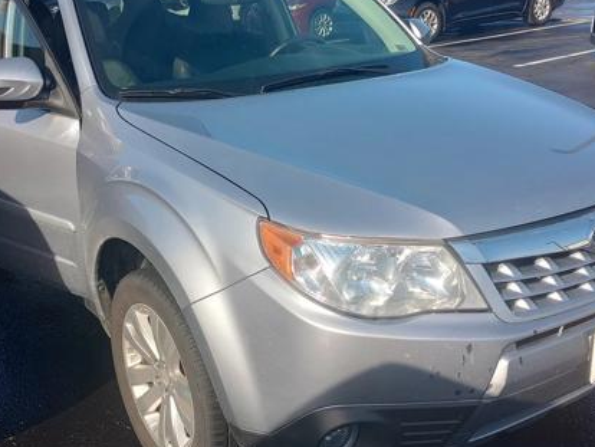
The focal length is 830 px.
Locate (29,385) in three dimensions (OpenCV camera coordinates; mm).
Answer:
(-1187, 719, 3666)

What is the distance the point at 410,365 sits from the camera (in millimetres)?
2197

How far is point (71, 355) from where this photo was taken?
3.94 metres

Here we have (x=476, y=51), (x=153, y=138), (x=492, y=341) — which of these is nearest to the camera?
(x=492, y=341)

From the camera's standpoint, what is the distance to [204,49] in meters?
3.39

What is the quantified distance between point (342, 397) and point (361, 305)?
0.25m

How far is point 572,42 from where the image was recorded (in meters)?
14.4

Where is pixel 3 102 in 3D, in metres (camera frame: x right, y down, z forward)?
(-1.11, -0.46, 3.14)

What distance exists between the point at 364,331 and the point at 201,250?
0.54 m

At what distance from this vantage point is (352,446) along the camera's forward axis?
2.35 m

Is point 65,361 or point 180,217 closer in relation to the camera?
point 180,217

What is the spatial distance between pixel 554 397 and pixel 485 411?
0.28m

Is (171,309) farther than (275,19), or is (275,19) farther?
(275,19)

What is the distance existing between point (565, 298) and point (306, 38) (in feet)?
6.06

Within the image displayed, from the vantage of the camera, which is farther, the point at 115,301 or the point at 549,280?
the point at 115,301

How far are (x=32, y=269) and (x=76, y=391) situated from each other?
58 cm

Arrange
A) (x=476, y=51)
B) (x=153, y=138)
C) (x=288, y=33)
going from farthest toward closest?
(x=476, y=51) > (x=288, y=33) > (x=153, y=138)

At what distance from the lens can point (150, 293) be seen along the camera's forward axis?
264 centimetres

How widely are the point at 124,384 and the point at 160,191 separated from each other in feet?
2.80

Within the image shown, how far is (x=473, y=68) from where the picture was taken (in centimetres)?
373

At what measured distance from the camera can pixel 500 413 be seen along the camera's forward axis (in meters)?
2.31

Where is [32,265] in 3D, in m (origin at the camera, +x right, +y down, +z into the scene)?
(-1.18, 0.19, 3.69)

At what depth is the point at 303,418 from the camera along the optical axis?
7.35 feet
